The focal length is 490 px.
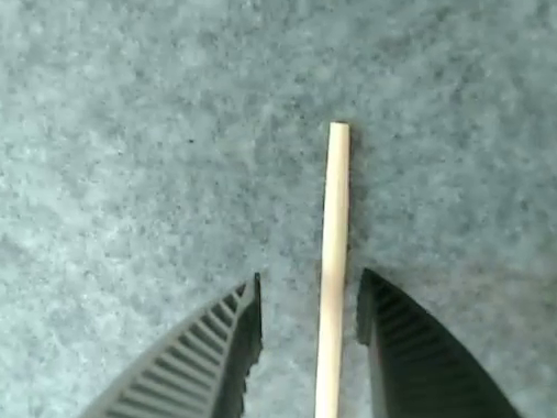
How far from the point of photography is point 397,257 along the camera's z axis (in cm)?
12.1

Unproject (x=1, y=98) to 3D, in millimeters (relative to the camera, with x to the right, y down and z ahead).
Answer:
(-72, -29, 133)

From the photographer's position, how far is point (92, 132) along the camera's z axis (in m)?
0.129

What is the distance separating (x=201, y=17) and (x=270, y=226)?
53 millimetres

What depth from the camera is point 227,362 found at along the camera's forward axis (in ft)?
0.316

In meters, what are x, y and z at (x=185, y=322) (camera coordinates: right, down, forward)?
(-0.020, 0.024, 0.108)

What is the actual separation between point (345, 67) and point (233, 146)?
0.033m

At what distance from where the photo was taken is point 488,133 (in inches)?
4.38

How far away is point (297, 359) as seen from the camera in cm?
13.2

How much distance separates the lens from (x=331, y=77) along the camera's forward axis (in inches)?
4.55

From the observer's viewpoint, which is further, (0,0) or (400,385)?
(0,0)

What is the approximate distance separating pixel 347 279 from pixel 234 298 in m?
0.030

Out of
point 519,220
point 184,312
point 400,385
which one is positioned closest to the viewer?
point 400,385

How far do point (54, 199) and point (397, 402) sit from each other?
0.333ft

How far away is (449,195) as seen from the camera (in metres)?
0.116

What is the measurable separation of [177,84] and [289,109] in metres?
0.028

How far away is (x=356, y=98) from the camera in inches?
4.55

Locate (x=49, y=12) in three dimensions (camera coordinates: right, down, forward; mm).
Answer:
(-56, -48, 125)

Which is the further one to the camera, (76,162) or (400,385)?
(76,162)

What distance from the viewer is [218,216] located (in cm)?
12.7

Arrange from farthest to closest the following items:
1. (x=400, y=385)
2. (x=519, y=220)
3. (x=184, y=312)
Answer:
1. (x=184, y=312)
2. (x=519, y=220)
3. (x=400, y=385)

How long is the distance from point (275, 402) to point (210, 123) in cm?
7.6

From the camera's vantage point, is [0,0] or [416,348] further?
[0,0]
